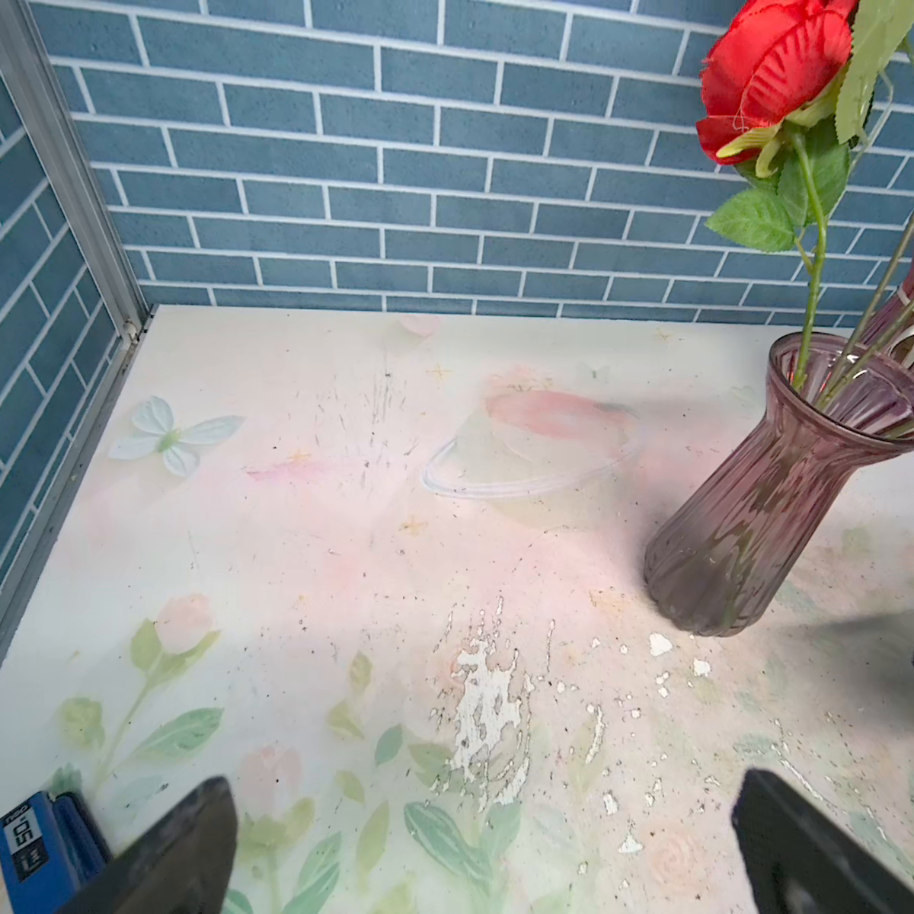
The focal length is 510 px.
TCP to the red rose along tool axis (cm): 26.1
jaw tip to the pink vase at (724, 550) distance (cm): 33.6
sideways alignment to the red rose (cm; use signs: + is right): 15.4
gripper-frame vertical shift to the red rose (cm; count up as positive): 15.9
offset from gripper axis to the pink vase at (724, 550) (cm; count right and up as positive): [18.2, -11.4]
